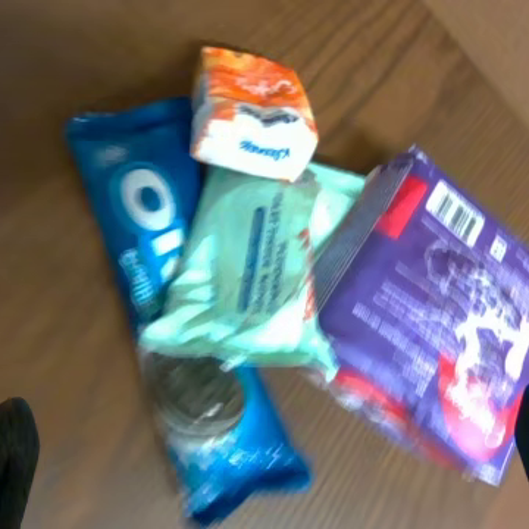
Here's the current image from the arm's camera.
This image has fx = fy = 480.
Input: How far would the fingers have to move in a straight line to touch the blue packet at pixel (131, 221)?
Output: 14.8 centimeters.
